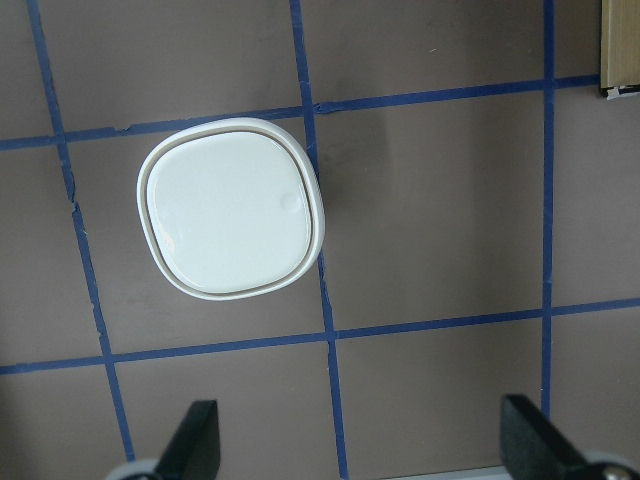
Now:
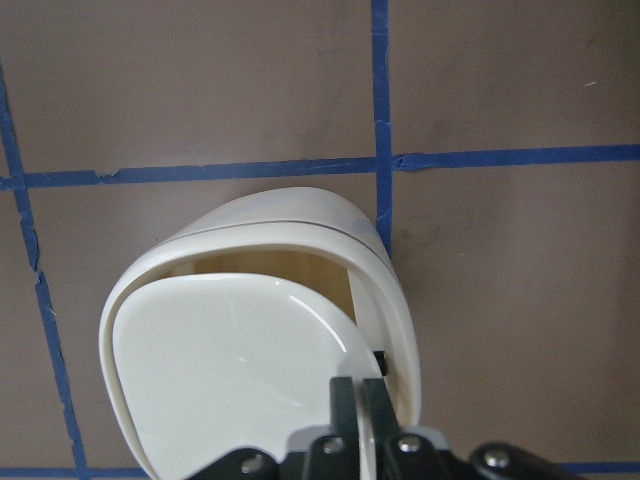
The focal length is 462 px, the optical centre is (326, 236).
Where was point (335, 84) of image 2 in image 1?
[271, 59]
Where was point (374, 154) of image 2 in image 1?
[301, 104]
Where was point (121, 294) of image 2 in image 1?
[149, 162]
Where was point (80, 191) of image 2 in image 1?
[104, 142]
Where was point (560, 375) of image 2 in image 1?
[442, 251]
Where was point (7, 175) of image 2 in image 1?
[52, 134]
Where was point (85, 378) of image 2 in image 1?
[109, 282]
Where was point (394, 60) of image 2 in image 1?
[308, 42]
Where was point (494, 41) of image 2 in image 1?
[369, 27]
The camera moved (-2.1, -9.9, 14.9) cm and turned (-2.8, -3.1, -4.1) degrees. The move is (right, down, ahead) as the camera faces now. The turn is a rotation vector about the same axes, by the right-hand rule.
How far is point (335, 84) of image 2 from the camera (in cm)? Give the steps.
Same point in image 1: (271, 59)
Lens distortion: small
Corrected for the turn = (271, 59) rotated by (2.8, 3.1, 4.1) degrees = (309, 31)
Parallax in y = 31 − 84 = -53 px
Pixels from centre = 31 − 236 = -205 px
Depth = (focal length × move down − pixels from centre × move ahead) / parallax = (462 × (-9.9) − (-205) × 14.9) / (-53) = (-4573.8 − (-3054.5)) / (-53) = -1519.3 / (-53) = 28.7 cm
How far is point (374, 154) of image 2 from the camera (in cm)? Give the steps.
Same point in image 1: (301, 104)
Lens distortion: small
Corrected for the turn = (301, 104) rotated by (2.8, 3.1, 4.1) degrees = (336, 79)
Parallax in y = 79 − 154 = -75 px
Pixels from centre = 79 − 236 = -157 px
Depth = (focal length × move down − pixels from centre × move ahead) / parallax = (462 × (-9.9) − (-157) × 14.9) / (-75) = (-4573.8 − (-2339.3)) / (-75) = -2234.5 / (-75) = 29.8 cm
